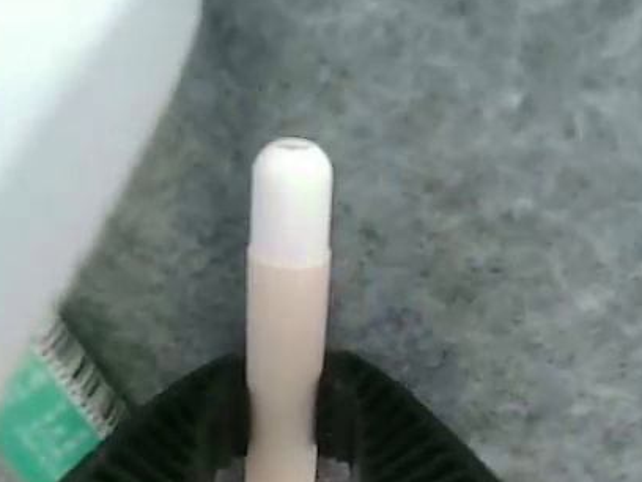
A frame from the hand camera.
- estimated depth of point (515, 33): 4 inches
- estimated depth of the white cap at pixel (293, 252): 4 inches
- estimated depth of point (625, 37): 4 inches
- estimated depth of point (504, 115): 4 inches
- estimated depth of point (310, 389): 5 inches
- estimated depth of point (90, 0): 4 inches
